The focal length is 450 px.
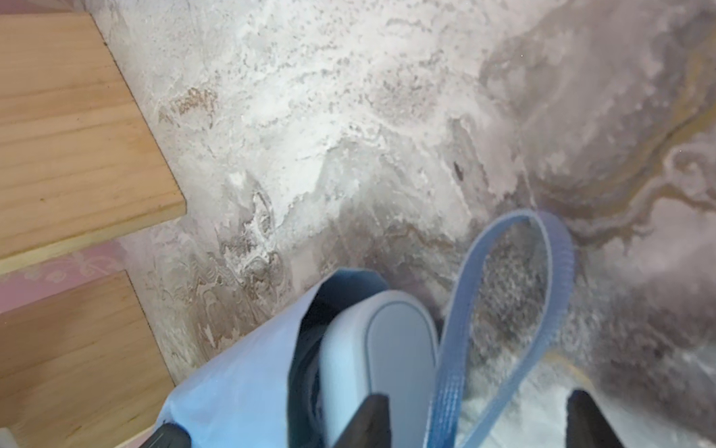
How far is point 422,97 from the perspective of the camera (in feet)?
0.375

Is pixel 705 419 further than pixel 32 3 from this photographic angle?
No

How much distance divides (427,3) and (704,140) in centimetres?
6.7

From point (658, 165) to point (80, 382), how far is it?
0.704m

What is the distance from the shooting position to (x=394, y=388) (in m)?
0.123

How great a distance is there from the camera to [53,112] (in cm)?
36.3

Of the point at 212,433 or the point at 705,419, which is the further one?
the point at 212,433

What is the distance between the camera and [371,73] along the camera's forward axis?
0.129 meters

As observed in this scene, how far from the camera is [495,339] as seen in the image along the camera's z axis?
0.391 feet

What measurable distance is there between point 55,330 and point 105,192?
0.410 metres

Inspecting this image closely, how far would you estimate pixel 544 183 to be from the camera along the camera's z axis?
90 millimetres

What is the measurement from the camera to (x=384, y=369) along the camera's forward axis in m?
0.123

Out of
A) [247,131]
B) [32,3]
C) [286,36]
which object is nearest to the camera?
[286,36]

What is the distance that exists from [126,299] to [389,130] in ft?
2.172

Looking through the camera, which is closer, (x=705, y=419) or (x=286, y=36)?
(x=705, y=419)

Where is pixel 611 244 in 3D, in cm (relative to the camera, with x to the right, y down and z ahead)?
(4.9, 0.4, 8.1)

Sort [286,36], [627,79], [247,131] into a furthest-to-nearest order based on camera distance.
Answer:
[247,131] > [286,36] > [627,79]

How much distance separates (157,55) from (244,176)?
0.115 metres

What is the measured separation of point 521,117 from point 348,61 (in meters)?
0.065

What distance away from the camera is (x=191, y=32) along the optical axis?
24.1 cm

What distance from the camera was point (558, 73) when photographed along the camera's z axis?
7.9 cm

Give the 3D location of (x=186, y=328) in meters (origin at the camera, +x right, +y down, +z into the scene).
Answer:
(-0.149, 0.086, 0.490)

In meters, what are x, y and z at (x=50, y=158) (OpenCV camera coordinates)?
(-0.188, -0.043, 0.344)
